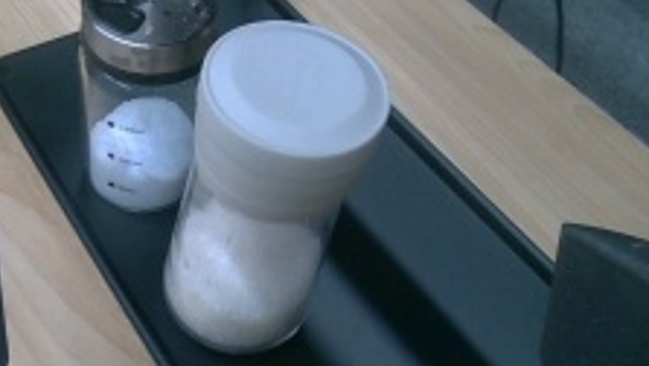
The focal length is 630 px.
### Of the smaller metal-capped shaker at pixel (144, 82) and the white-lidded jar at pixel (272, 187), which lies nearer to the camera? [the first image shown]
white-lidded jar

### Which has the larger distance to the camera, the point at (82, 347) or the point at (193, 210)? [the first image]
point at (82, 347)

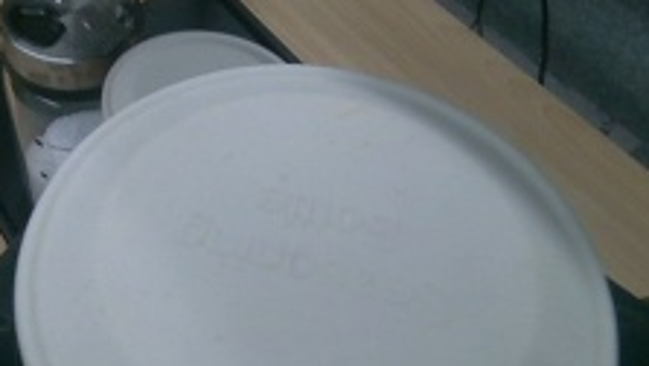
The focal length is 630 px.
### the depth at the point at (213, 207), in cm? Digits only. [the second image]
7.6

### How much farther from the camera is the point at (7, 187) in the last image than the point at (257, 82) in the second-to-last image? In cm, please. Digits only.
11.1

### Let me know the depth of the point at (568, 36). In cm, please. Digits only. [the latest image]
163.4

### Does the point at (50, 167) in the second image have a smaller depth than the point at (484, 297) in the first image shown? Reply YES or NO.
YES.

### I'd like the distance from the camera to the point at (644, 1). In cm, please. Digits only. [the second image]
178.8

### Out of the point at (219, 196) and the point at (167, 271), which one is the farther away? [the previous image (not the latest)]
point at (167, 271)

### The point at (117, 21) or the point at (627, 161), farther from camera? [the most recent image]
point at (627, 161)

